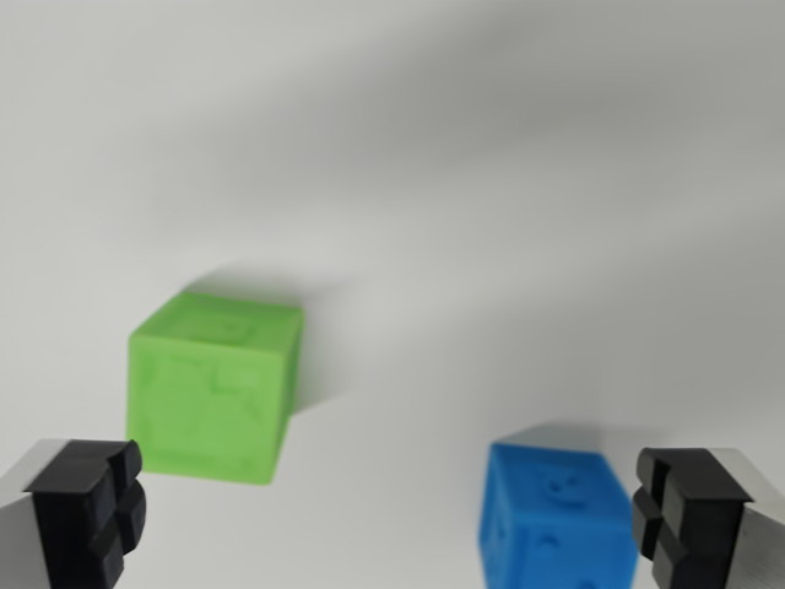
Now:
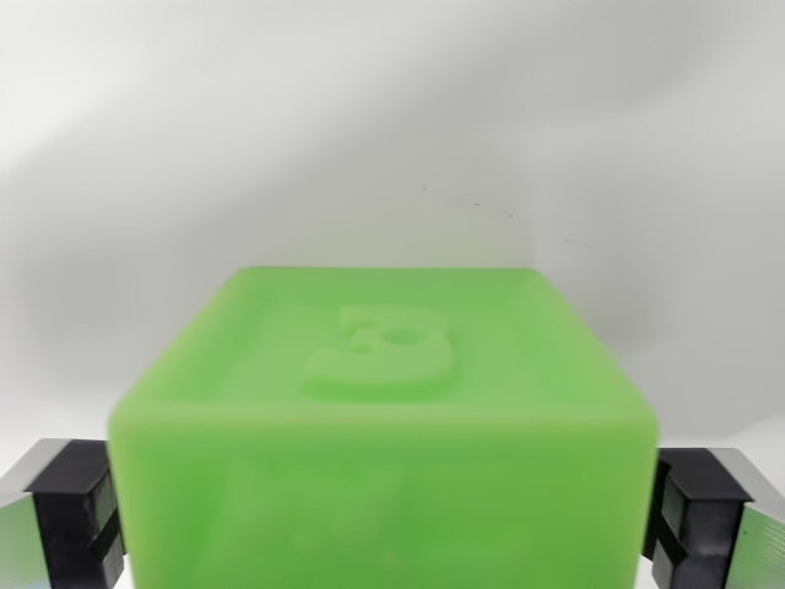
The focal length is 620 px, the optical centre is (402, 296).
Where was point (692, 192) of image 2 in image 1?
[361, 287]
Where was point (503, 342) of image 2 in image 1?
[261, 333]
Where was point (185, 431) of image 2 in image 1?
[150, 343]
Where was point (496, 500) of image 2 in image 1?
[238, 375]
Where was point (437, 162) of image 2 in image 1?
[262, 262]
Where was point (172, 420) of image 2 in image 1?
[147, 339]
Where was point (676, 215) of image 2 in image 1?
[355, 295]
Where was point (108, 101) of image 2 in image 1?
[135, 222]
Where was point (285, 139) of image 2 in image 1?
[203, 245]
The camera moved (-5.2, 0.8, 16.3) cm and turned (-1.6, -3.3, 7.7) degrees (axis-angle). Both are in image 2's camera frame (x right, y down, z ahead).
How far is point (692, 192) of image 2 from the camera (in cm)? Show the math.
Same point in image 1: (361, 287)
Lens distortion: small
Without the rotation = (361, 287) rotated by (1.6, 3.3, -7.7) degrees = (395, 273)
Shift in x = 395 - 692 = -297 px
Pixels from centre = 395 - 402 = -7 px
Depth = (focal length * move right - pixels from centre * move ahead) / shift = (620 * (-5.2) - (-7) * 16.3) / (-297) = (-3224 - (-114.1)) / (-297) = -3109.9 / (-297) = 10.5 cm
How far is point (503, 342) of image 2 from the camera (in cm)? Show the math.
Same point in image 1: (261, 333)
Lens distortion: small
Without the rotation = (261, 333) rotated by (1.6, 3.3, -7.7) degrees = (303, 331)
Shift in x = 303 - 503 = -200 px
Pixels from centre = 303 - 402 = -99 px
Depth = (focal length * move right - pixels from centre * move ahead) / shift = (620 * (-5.2) - (-99) * 16.3) / (-200) = (-3224 - (-1613.7)) / (-200) = -1610.3 / (-200) = 8.1 cm
